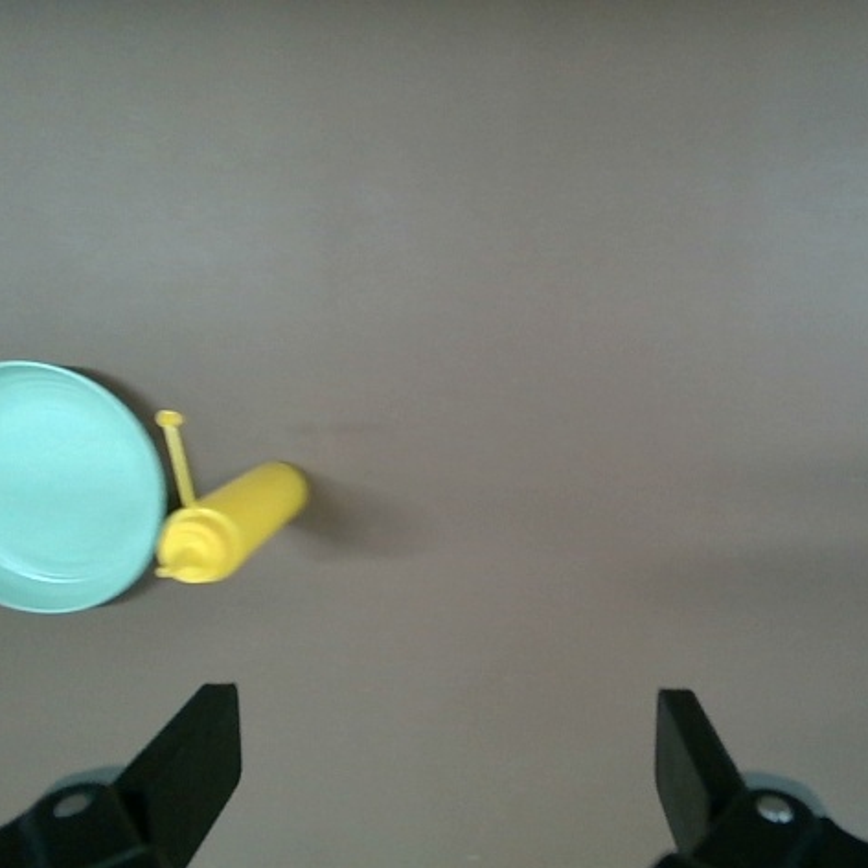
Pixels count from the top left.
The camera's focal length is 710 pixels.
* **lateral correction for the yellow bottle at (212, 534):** left
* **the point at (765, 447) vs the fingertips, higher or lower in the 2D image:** higher
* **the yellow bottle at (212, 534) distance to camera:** 0.413 m
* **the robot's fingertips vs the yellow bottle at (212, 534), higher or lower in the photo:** lower
